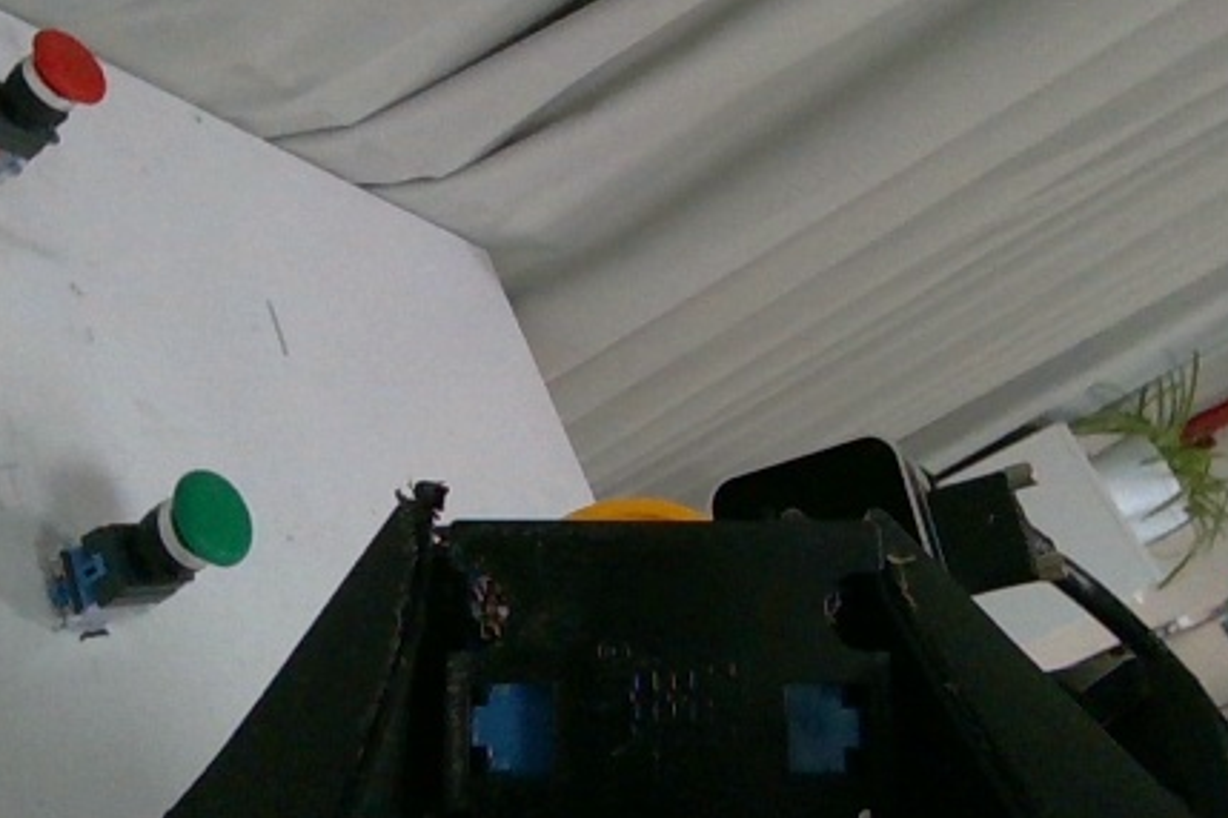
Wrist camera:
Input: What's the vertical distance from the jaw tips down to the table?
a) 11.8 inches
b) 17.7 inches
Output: a) 11.8 inches
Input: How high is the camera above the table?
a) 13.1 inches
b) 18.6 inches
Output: a) 13.1 inches
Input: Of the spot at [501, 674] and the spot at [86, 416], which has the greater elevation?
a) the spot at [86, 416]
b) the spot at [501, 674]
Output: b) the spot at [501, 674]
